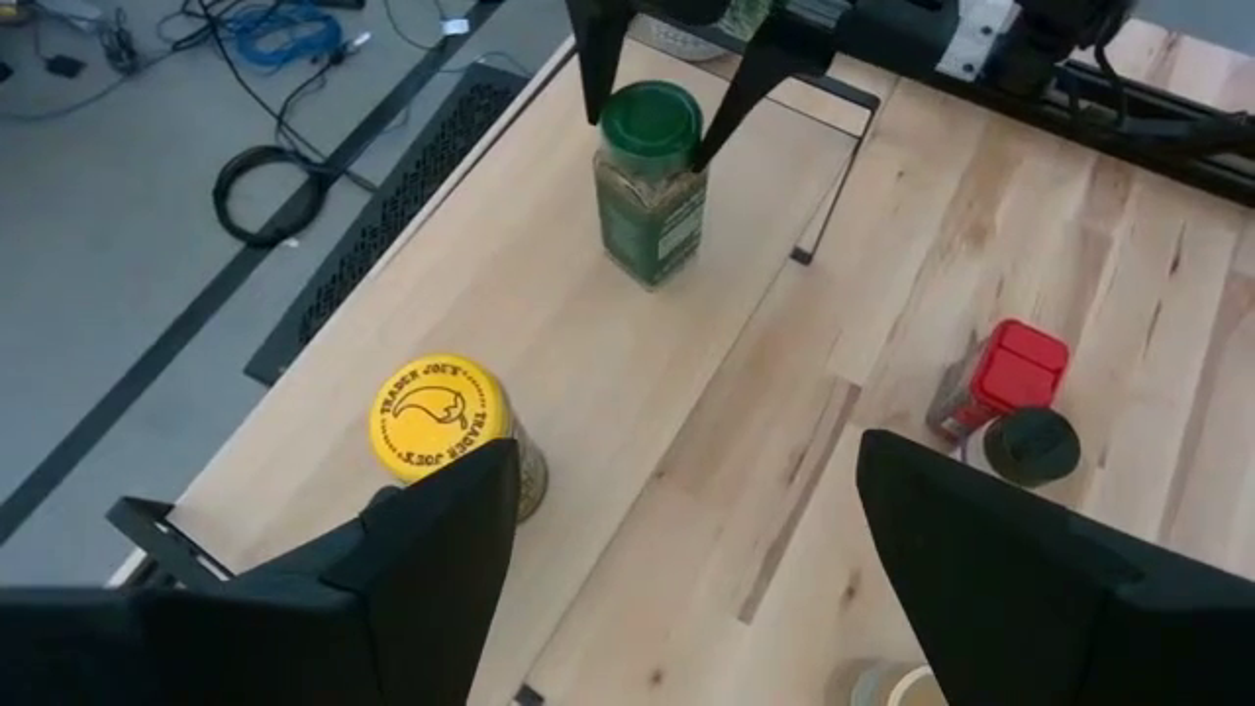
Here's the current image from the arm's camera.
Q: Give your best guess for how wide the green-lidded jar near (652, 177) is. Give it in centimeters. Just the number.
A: 5.2
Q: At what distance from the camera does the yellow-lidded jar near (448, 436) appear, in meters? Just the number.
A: 0.217
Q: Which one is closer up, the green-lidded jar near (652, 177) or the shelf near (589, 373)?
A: green-lidded jar
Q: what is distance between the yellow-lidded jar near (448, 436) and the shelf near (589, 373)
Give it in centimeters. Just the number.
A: 13.3
